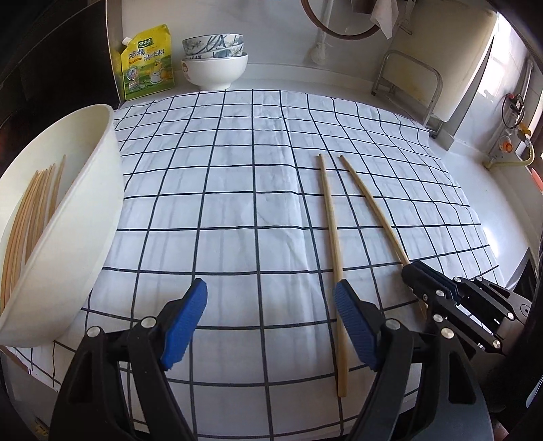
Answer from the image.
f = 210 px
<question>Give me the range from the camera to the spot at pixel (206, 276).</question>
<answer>roughly 0.139 meters</answer>
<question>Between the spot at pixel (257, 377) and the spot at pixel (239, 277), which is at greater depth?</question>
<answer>the spot at pixel (239, 277)</answer>
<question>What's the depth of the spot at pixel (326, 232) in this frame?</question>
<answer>roughly 0.172 meters</answer>
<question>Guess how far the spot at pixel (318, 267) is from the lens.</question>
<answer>roughly 0.153 meters</answer>
